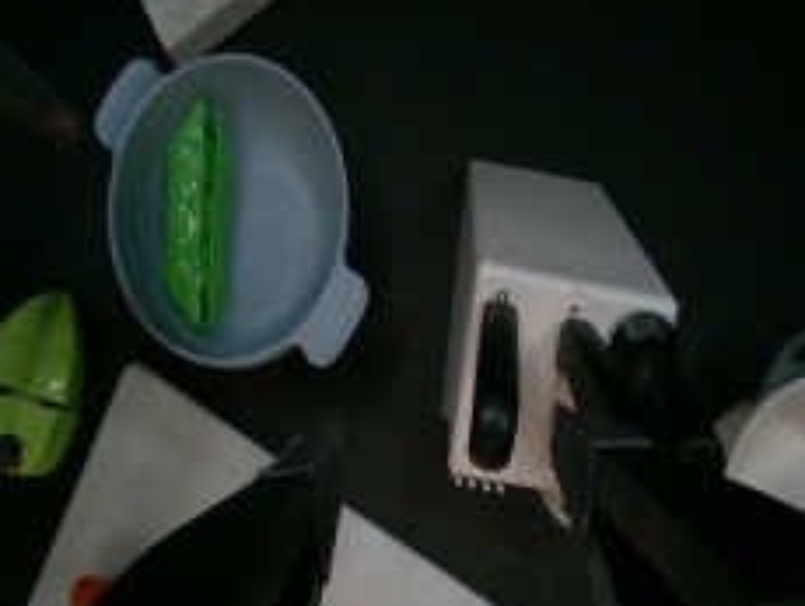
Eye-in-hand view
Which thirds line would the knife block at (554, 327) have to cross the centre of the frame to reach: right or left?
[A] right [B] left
B
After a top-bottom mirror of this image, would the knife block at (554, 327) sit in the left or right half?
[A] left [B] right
B
